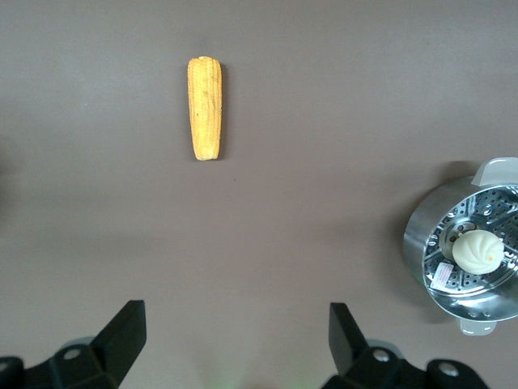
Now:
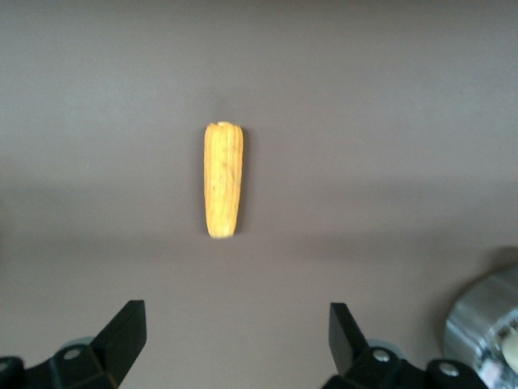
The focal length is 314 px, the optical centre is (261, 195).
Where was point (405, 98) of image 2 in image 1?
[361, 30]
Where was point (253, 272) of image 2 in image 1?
[237, 194]
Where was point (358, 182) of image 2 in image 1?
[324, 109]
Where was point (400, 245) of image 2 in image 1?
[363, 164]
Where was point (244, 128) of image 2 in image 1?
[222, 63]
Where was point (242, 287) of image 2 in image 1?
[228, 208]
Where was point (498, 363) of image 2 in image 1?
[449, 264]
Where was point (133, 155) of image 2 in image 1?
[125, 92]
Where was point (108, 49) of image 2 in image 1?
out of view
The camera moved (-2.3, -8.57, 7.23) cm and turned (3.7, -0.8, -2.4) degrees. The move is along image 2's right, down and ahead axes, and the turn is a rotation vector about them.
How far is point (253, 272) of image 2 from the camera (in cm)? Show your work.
Match in image 1: (237, 194)
Lens distortion: small
Corrected for the turn = (237, 194) rotated by (-3.7, 0.8, 2.4) degrees = (241, 213)
Parallax in y = 213 - 272 = -59 px
Pixels from centre = 213 - 195 = 18 px
Depth = (focal length · move down - pixels from centre · move ahead) / parallax = (314 · (-8.57) - 18 · 7.23) / (-59) = (-2690.98 - 130.14) / (-59) = -2821.12 / (-59) = 47.8 cm
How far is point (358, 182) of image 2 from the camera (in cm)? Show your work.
Match in image 1: (324, 109)
Lens distortion: small
Corrected for the turn = (324, 109) rotated by (-3.7, 0.8, 2.4) degrees = (331, 133)
Parallax in y = 133 - 182 = -49 px
Pixels from centre = 133 - 195 = -62 px
Depth = (focal length · move down - pixels from centre · move ahead) / parallax = (314 · (-8.57) - (-62) · 7.23) / (-49) = (-2690.98 - (-448.26)) / (-49) = -2242.72 / (-49) = 45.8 cm
